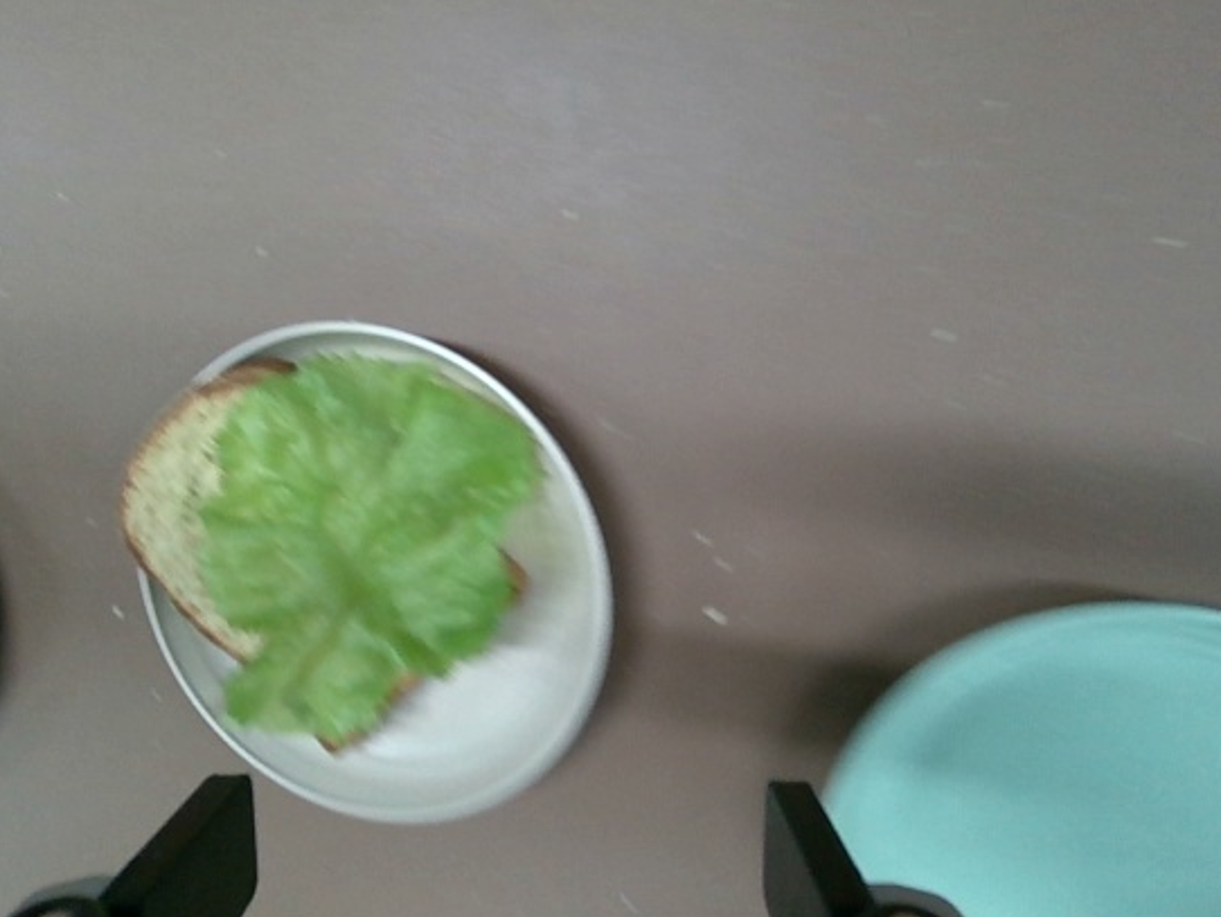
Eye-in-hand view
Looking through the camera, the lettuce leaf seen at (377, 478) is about 31.0 cm away.
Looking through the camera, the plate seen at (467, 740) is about 35.6 cm away.
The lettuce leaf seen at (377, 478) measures 12.1 cm across.
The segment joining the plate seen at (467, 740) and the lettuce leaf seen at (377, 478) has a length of 11.9 cm.
